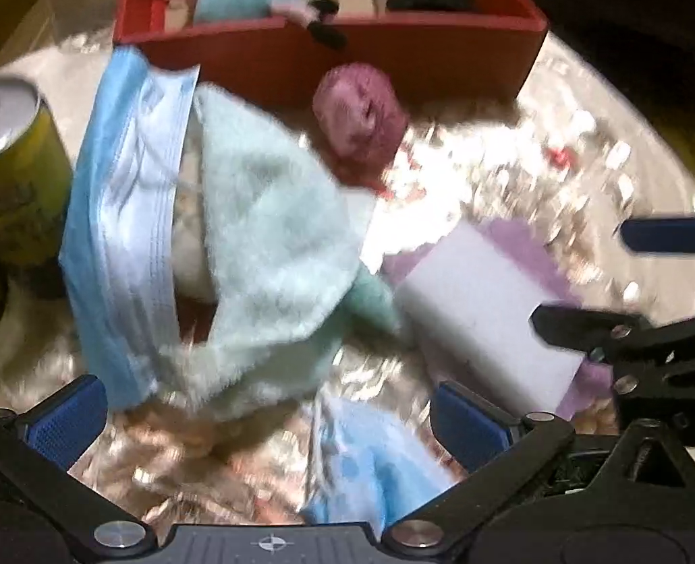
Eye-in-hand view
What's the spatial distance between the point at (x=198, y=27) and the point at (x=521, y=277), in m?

Around 0.223 metres.

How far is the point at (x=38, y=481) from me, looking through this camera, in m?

Somewhere near 0.064 metres.

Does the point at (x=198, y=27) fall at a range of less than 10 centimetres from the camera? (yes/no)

No

